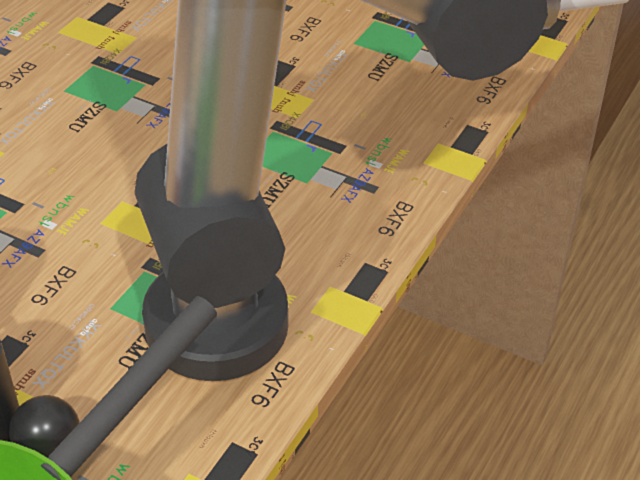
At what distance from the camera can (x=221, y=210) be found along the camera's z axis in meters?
0.928

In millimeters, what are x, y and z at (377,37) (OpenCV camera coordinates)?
(68, -240, 1409)

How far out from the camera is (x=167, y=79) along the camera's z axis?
1.349 m

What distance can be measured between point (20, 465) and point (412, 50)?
2.390 ft

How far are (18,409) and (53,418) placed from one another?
1.31 inches

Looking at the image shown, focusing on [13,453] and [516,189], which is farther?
[516,189]

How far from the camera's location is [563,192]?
1.792 meters

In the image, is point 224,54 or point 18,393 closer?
point 224,54

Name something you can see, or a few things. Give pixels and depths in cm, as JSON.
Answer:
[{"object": "ball", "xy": [42, 423], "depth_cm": 94.2}]

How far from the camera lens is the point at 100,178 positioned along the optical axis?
1229 millimetres

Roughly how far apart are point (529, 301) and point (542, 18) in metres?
1.083

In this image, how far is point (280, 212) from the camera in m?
1.194

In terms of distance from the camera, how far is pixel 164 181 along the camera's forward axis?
3.165 feet

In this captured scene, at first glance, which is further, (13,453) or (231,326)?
(231,326)

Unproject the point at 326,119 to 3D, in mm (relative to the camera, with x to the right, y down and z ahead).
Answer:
(7, -132, 1299)

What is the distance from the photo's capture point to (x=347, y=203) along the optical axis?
3.950 feet

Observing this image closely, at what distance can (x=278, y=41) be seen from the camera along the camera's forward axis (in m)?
0.864

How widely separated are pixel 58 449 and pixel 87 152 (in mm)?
478
